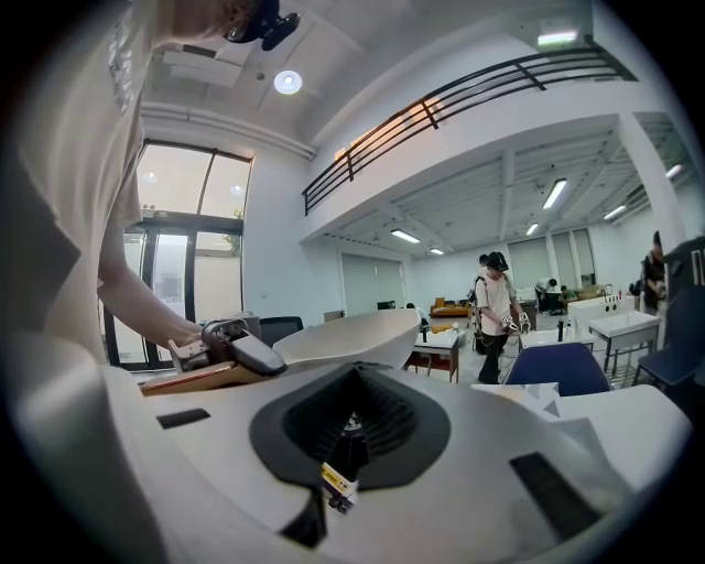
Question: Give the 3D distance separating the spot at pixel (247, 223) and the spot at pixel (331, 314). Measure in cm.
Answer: about 269.6cm

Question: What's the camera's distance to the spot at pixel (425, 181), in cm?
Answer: about 188.7cm

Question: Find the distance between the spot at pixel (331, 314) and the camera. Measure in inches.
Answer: about 151.6in

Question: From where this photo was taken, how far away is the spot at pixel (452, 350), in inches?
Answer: about 59.8in

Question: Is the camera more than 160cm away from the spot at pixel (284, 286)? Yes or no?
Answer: yes

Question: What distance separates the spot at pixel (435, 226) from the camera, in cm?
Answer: about 397.6cm

